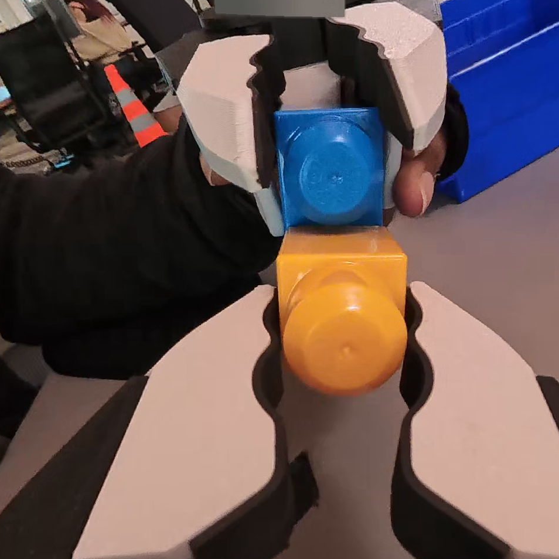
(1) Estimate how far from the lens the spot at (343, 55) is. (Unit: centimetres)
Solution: 16
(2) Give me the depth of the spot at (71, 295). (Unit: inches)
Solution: 14
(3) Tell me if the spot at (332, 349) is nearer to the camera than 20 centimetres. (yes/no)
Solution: Yes
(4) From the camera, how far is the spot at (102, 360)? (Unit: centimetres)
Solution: 37
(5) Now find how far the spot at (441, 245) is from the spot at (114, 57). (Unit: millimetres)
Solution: 3915
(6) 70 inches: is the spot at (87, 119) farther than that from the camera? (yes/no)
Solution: Yes
